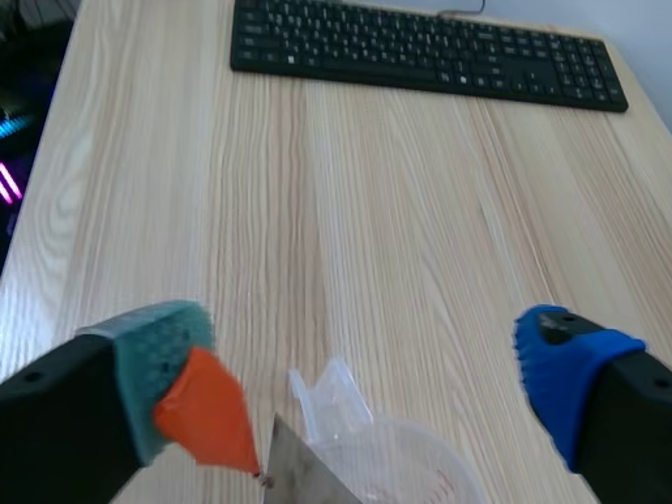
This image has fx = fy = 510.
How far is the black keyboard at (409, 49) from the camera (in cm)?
54.3
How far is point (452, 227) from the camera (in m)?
0.41
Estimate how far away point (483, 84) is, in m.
0.51
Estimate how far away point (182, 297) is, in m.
0.33
